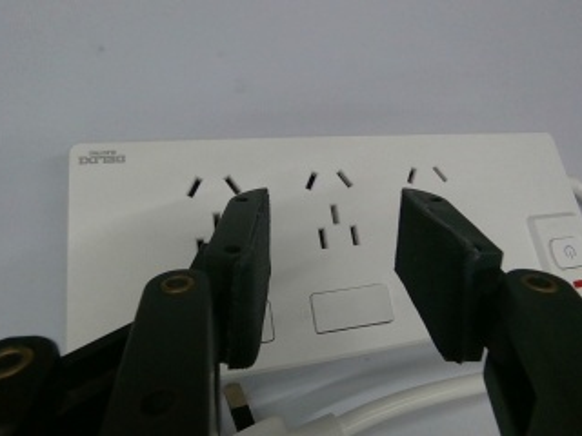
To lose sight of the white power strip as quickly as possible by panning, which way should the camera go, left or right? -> Right
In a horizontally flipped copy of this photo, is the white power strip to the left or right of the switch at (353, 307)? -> Right
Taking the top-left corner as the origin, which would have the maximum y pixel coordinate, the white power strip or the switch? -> The switch
